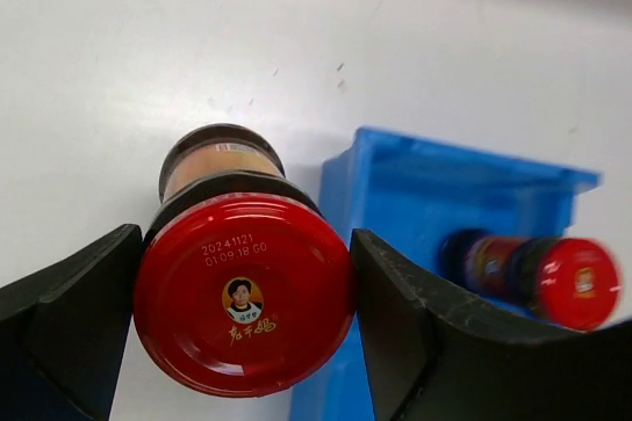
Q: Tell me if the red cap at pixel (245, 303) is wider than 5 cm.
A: yes
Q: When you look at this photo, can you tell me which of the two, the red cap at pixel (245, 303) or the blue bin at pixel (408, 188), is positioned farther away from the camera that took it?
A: The blue bin, I'd say.
